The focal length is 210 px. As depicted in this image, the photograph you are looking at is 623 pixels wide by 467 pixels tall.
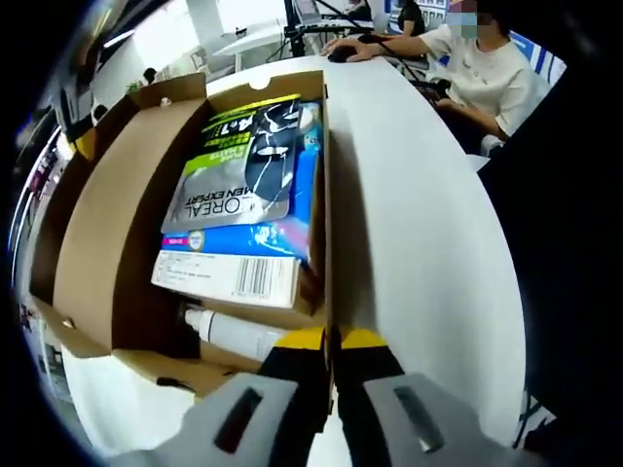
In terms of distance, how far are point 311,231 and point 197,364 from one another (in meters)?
0.153

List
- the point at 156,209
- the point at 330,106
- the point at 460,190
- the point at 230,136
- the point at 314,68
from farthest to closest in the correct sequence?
the point at 314,68 > the point at 330,106 > the point at 460,190 > the point at 230,136 > the point at 156,209

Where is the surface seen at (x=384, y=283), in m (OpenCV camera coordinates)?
(0.051, 0.041, 0.169)

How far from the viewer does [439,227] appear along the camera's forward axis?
0.186 meters

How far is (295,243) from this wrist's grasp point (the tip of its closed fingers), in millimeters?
48

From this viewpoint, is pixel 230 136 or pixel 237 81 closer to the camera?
pixel 230 136

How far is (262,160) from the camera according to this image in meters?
0.154

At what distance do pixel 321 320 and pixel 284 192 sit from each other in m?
0.104

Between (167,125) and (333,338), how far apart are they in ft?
0.921

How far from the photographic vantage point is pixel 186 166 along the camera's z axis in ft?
0.545

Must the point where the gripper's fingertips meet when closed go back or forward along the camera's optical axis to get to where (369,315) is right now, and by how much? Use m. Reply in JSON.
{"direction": "forward", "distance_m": 0.034}

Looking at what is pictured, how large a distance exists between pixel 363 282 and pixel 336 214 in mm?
72

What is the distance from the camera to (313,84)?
0.644ft

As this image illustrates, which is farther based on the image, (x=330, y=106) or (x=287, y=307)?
(x=330, y=106)

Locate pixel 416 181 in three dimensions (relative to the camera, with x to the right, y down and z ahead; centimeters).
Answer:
(10.4, -6.2, 21.3)

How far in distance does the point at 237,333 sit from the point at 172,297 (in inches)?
3.46

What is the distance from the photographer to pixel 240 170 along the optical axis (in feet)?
0.499

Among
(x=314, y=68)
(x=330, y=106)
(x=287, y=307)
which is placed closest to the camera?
(x=287, y=307)

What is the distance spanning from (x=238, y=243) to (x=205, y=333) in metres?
0.082

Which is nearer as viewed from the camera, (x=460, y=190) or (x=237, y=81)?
(x=460, y=190)

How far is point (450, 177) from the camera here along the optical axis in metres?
0.213

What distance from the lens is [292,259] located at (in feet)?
0.373

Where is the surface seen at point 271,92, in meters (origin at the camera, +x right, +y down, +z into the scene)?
(-0.066, -0.176, 0.202)

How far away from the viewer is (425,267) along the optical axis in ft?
0.560

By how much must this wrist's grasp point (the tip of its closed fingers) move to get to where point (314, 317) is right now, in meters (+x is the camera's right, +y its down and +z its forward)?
(-0.006, 0.016, 0.034)

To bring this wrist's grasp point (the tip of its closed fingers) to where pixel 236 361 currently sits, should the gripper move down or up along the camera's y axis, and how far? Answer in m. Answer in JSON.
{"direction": "down", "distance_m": 0.060}

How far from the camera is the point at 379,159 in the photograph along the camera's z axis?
231mm
